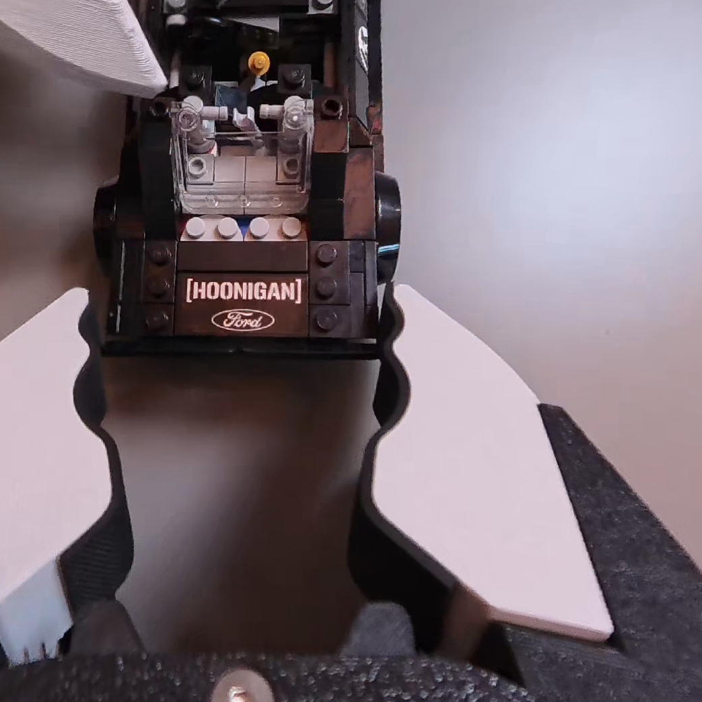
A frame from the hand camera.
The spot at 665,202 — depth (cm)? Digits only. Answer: 17
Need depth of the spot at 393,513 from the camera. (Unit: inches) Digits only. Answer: 3
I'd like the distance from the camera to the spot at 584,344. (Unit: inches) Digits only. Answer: 7
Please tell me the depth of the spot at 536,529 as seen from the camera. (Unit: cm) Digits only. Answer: 8
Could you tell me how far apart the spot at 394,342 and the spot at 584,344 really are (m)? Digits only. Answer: 0.08
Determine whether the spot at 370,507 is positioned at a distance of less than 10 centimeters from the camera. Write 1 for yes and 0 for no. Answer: 1
